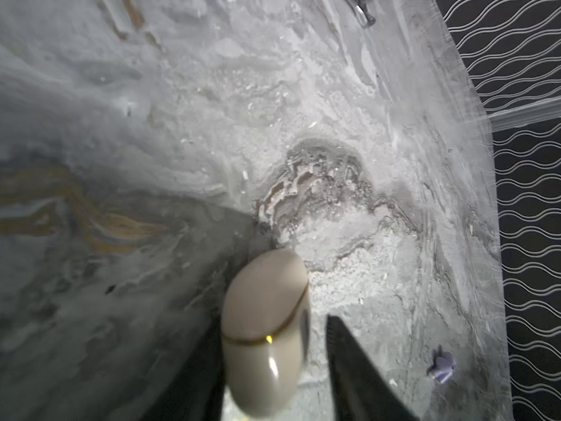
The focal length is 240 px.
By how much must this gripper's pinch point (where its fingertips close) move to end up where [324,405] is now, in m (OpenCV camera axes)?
(0.027, 0.059, 0.046)

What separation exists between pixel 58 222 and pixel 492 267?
683 mm

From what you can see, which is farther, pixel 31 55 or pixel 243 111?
pixel 243 111

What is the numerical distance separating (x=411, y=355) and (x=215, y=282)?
0.214 meters

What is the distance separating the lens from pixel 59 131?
0.069m

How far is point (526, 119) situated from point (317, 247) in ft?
2.751

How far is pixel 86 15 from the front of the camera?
0.239 ft

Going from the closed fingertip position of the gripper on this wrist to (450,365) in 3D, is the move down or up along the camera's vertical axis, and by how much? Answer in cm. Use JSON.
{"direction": "down", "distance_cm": 10.3}

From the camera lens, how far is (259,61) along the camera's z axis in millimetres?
120

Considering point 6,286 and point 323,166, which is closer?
point 6,286

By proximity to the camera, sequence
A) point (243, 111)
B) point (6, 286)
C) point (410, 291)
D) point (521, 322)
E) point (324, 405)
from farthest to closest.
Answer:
point (521, 322) → point (410, 291) → point (324, 405) → point (243, 111) → point (6, 286)

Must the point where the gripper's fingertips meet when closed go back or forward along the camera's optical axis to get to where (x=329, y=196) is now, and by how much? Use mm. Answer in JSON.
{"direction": "forward", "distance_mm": 57}

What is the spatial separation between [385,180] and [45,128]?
0.700 feet

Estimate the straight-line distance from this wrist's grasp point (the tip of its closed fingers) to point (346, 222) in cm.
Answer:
9.1

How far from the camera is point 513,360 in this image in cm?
58.4

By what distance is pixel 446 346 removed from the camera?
289 millimetres

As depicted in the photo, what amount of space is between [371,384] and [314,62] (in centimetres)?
15.8

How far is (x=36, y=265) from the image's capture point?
2.59 inches

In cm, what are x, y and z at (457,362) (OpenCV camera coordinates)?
(22.6, 18.0, 31.3)

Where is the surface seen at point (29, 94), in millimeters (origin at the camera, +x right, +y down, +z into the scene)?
(-71, -31, 65)

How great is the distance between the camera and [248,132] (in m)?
0.113

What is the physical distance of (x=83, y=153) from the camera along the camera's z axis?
72 millimetres

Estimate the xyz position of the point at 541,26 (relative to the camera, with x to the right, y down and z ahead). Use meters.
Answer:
(0.477, -0.314, 0.414)

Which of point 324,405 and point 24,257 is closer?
point 24,257

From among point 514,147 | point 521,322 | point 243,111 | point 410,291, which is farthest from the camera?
point 514,147

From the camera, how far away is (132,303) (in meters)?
0.080

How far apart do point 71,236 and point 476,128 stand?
666 millimetres
